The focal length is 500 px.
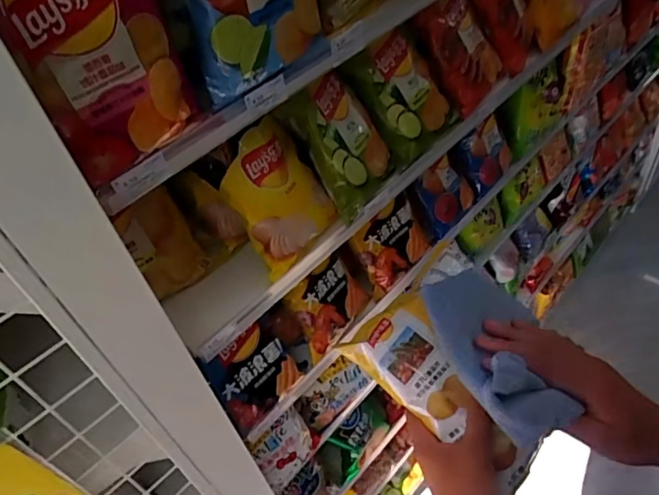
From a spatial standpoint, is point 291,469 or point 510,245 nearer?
point 291,469

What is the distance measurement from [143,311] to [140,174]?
120 millimetres

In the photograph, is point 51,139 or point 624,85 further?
point 624,85

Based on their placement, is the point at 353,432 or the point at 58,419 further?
the point at 353,432

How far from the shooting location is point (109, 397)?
450 mm

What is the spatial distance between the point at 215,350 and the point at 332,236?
0.699 feet

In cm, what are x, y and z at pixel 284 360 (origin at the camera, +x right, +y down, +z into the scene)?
(-6.4, 16.1, 71.9)

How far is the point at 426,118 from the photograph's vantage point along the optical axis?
735mm

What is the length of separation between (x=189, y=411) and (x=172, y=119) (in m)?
0.31

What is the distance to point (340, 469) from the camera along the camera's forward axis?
1043 mm

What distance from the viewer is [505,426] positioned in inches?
15.71

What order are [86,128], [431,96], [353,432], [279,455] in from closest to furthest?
[86,128]
[431,96]
[279,455]
[353,432]

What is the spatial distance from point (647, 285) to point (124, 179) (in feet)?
7.11

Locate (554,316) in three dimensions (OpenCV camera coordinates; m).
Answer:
(0.816, 0.251, 1.822)

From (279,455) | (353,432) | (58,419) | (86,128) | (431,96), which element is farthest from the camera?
(353,432)

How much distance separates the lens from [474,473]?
1.408 ft

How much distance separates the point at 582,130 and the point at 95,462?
129.7 centimetres

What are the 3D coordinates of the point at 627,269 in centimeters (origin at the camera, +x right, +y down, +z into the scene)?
(127.6, 9.3, 215.5)

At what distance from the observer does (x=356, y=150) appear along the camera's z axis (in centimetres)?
65.9

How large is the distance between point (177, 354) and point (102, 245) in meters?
0.15

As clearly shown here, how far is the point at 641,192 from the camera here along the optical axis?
2011 millimetres

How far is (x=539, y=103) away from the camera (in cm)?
100.4

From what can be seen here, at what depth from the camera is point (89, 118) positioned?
0.38 metres
